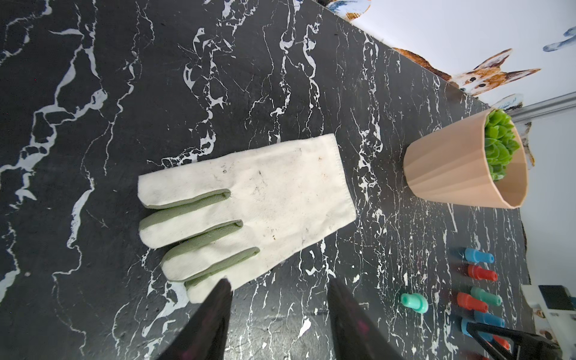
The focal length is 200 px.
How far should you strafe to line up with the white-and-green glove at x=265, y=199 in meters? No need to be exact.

left by 0.02

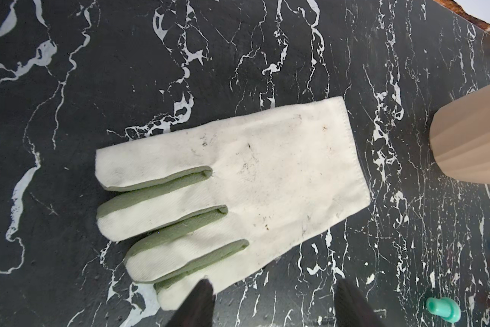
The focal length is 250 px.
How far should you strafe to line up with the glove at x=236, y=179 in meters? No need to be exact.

left by 0.04

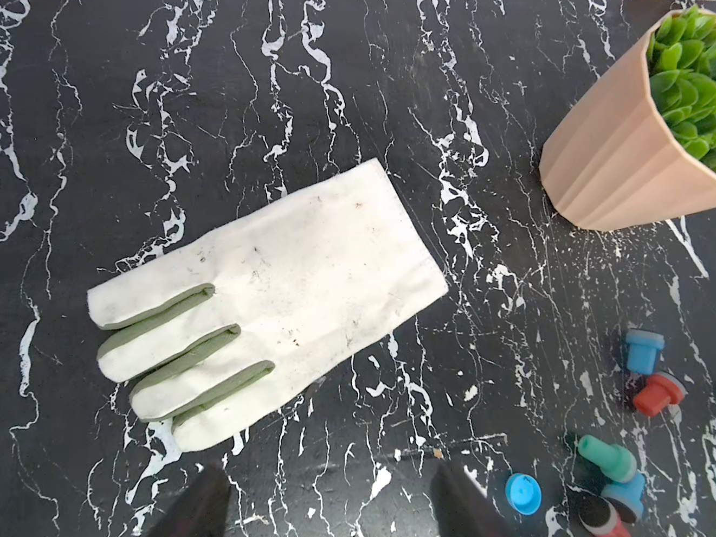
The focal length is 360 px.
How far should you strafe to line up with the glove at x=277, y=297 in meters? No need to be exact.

left by 0.04

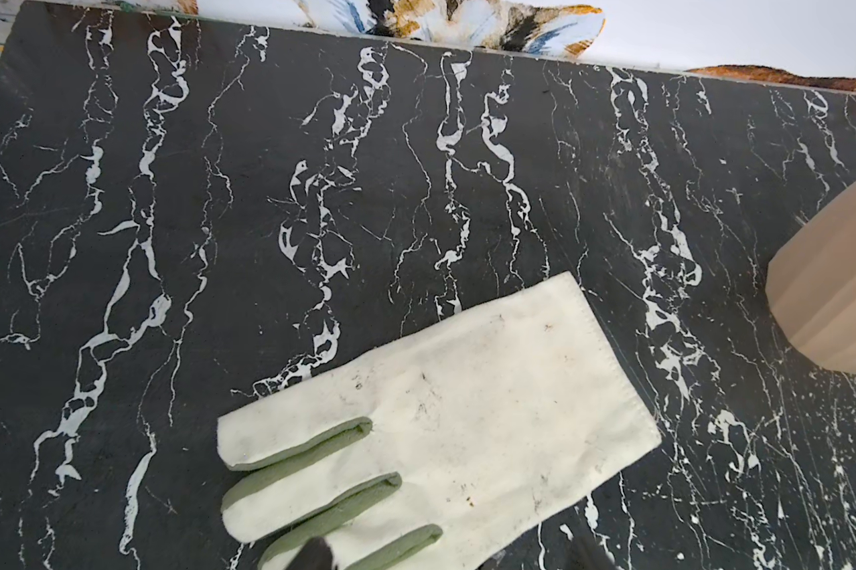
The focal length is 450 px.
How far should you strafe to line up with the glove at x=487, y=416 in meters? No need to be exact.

right by 0.02

